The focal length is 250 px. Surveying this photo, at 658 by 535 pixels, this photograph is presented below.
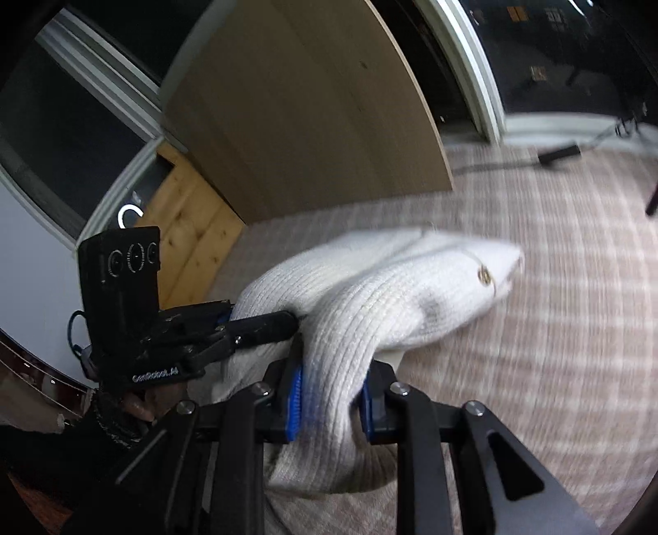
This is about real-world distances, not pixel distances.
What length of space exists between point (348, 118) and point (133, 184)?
60.8 centimetres

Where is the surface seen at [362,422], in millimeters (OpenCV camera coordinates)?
(11, 50, 74)

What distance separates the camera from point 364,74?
0.270 meters

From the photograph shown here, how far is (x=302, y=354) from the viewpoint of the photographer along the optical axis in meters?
0.099

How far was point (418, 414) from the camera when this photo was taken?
6.3cm

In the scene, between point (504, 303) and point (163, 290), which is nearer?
point (504, 303)

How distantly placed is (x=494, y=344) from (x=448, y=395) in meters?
0.063

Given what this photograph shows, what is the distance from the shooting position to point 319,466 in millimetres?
79

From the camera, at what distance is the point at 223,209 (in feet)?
2.174

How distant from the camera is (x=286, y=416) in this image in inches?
2.68

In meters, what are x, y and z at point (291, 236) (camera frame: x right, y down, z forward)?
(-0.076, -0.076, 0.503)

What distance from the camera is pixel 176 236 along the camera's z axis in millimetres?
585

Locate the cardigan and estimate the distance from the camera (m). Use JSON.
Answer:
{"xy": [391, 301], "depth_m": 0.106}

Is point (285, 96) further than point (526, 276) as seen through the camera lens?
Yes

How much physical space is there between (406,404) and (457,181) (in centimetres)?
33.8

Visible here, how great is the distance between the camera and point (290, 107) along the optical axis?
37.3 centimetres

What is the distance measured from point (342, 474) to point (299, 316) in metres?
0.082

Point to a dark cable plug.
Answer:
(559, 154)

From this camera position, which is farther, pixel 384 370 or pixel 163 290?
pixel 163 290
